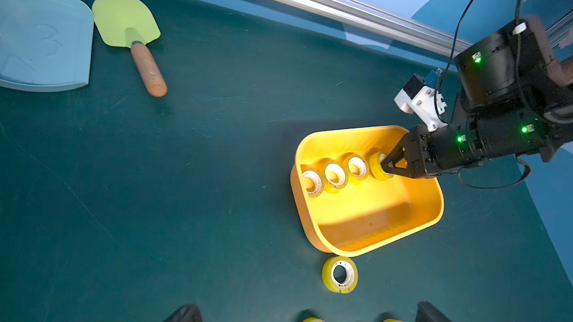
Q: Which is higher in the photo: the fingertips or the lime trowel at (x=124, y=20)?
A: The lime trowel at (x=124, y=20) is higher in the photo.
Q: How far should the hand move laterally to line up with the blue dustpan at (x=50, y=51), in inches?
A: 12.2 inches to the left, approximately.
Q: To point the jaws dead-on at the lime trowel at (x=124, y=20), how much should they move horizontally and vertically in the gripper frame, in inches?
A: It's 10.2 inches to the left and 5.3 inches up.
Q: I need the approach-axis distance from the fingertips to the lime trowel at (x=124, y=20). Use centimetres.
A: It's 30.8 centimetres.
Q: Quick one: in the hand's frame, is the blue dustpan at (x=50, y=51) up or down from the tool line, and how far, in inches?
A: The gripper should go 3.9 inches up.
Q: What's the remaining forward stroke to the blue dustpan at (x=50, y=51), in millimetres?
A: Approximately 239 millimetres.
